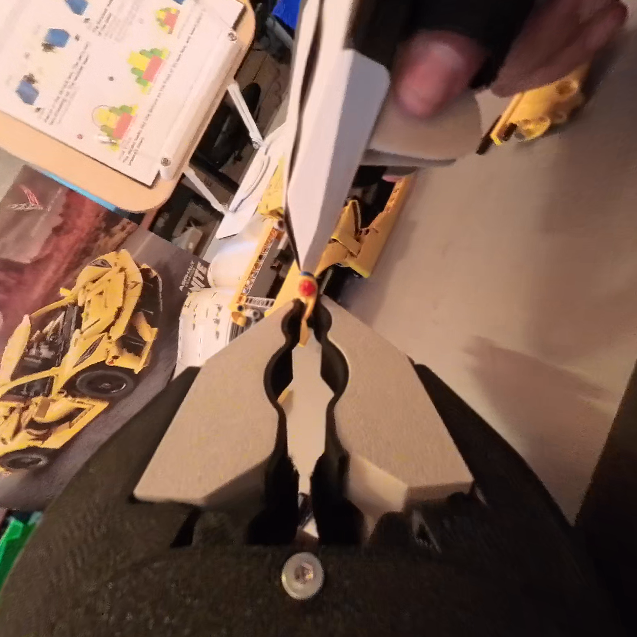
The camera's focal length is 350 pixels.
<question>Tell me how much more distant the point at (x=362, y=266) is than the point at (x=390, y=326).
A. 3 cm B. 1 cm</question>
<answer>A</answer>
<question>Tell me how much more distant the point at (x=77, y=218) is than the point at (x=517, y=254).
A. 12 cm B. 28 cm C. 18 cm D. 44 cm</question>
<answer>B</answer>
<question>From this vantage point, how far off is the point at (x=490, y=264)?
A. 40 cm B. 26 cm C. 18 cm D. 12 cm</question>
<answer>C</answer>
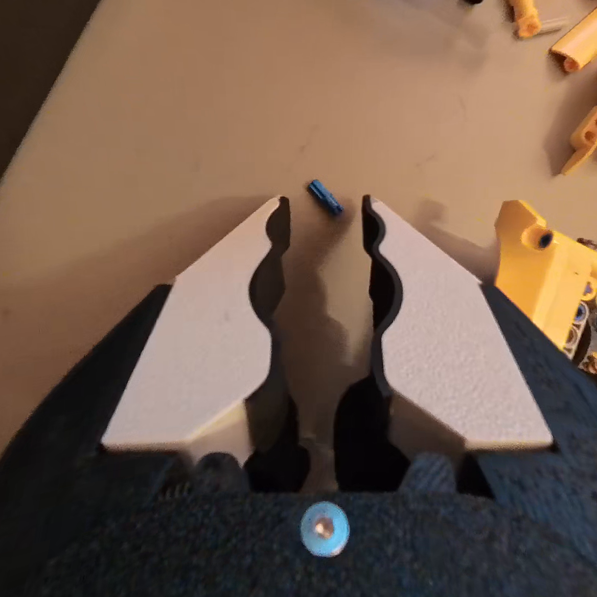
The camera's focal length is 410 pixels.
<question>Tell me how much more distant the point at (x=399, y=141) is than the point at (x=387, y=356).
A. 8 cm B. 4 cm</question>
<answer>A</answer>
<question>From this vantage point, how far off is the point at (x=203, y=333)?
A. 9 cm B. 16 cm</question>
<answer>A</answer>
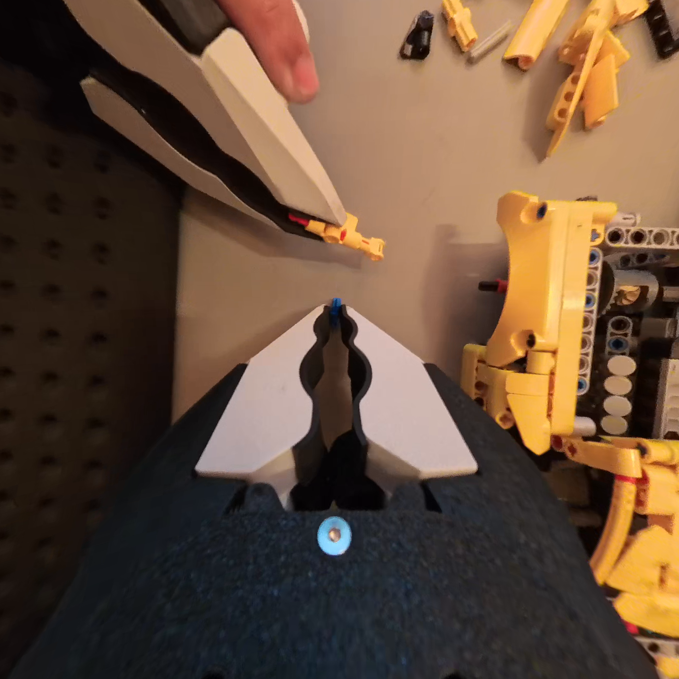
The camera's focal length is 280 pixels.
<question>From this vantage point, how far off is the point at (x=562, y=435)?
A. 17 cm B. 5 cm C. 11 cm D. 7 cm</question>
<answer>C</answer>
